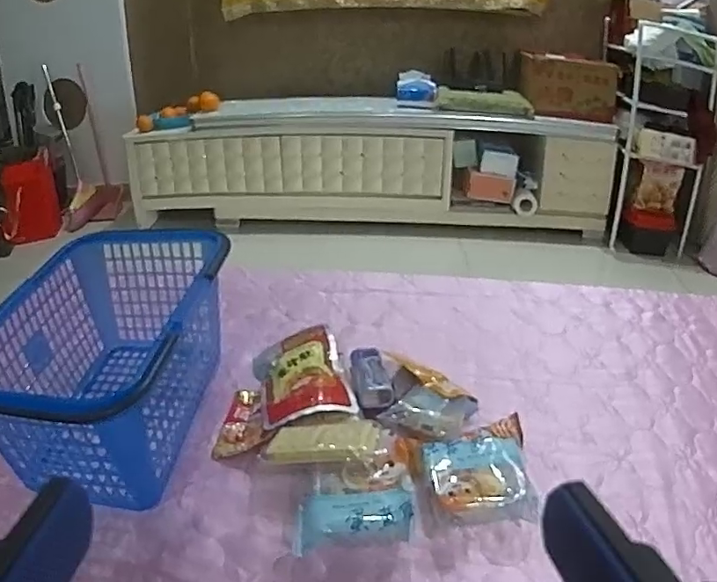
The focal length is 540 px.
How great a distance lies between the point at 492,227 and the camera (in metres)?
1.87

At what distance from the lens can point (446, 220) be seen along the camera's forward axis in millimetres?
1812

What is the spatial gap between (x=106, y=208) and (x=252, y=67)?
84.7cm

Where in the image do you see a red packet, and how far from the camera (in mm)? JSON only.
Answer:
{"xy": [305, 387], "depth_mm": 442}

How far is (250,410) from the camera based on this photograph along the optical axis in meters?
0.46

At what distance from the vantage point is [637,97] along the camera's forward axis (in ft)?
4.91

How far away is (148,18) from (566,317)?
197.6 centimetres

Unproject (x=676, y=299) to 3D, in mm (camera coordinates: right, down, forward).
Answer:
(425, 4, 627)

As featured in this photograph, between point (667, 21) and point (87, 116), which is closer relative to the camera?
point (667, 21)

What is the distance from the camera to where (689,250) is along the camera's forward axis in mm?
1718

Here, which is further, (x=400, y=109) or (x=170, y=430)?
(x=400, y=109)

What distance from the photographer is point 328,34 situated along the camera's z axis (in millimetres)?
1845

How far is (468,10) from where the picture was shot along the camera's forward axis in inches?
68.99

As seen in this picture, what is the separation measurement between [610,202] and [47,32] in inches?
90.51

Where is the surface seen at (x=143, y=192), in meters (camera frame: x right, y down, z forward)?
(-0.771, -0.369, 1.823)

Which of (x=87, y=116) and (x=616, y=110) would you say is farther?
(x=87, y=116)

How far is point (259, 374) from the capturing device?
19.65 inches

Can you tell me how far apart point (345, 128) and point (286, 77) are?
1.504 ft
